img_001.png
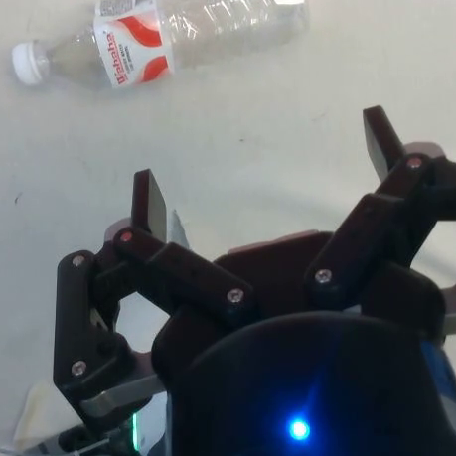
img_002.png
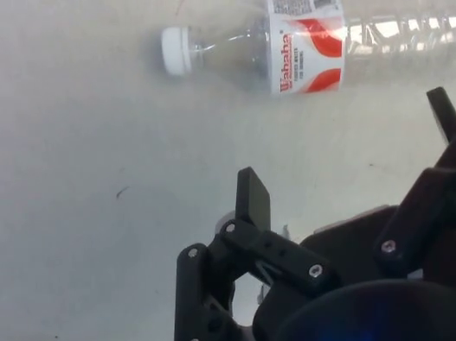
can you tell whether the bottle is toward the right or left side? Right
